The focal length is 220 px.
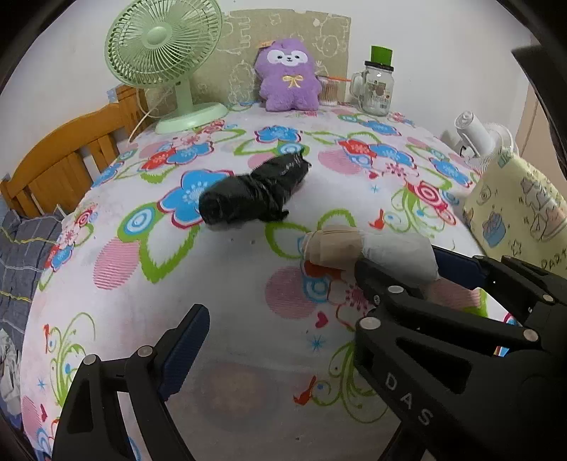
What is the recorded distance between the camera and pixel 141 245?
162mm

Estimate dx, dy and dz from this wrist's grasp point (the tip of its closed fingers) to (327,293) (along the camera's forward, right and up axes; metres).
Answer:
(0.006, 0.027, 0.006)

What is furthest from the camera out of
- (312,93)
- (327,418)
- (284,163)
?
(312,93)

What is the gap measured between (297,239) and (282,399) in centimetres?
11.2

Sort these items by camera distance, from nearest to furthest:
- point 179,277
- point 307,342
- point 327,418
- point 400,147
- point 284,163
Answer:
1. point 327,418
2. point 307,342
3. point 179,277
4. point 284,163
5. point 400,147

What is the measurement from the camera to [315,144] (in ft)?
0.93

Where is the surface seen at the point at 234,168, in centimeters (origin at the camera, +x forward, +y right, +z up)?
(23.7, -6.0, 9.1)

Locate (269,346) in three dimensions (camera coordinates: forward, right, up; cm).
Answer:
(11.5, -0.9, -5.6)

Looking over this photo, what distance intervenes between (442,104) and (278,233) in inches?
33.45

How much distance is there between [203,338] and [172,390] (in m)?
0.04

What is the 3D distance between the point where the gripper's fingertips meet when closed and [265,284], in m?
0.02

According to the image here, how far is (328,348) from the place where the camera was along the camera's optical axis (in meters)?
0.11

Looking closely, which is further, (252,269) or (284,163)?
(284,163)

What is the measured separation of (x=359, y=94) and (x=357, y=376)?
0.57m

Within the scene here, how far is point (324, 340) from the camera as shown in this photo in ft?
0.38

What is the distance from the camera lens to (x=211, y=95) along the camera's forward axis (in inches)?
17.96

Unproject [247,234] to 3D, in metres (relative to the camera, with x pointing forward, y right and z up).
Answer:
(0.170, -0.030, 0.011)

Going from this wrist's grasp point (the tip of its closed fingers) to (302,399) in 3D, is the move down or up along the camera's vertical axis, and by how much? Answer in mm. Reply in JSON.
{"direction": "down", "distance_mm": 45}

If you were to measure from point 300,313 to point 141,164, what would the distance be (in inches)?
12.74

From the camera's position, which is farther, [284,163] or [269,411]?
[284,163]

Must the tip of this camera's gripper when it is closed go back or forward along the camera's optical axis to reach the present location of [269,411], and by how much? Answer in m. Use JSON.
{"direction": "back", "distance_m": 0.040}

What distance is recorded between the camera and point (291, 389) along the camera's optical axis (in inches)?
3.88

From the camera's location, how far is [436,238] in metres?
0.17

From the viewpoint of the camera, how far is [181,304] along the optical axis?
0.13m

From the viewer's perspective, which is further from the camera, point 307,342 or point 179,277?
point 179,277

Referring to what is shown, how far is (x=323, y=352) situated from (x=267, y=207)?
0.11m

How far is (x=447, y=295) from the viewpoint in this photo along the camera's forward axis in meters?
0.13
